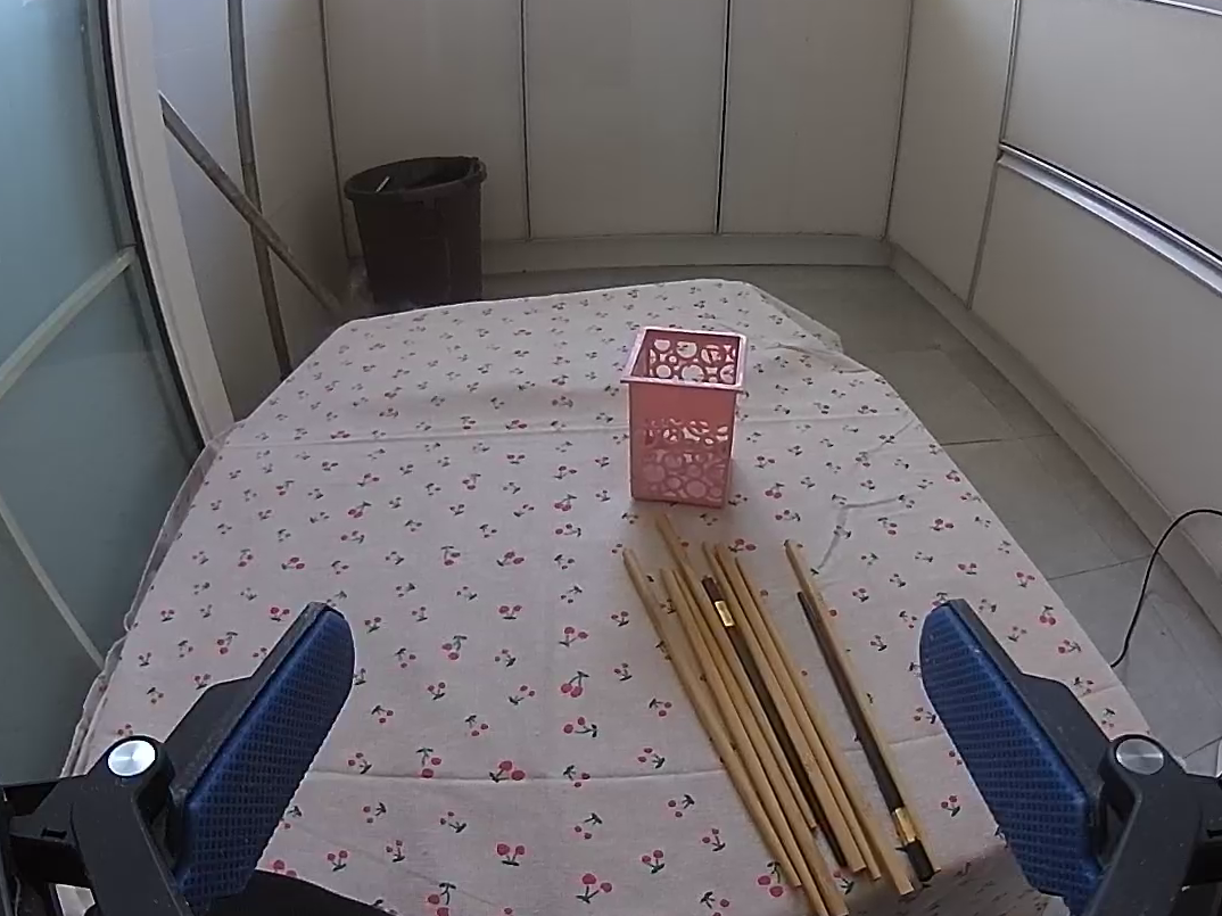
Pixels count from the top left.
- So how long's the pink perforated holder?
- It measures roughly 121 millimetres.
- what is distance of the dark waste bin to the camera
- 1088 millimetres, roughly.
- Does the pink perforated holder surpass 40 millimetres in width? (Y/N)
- Y
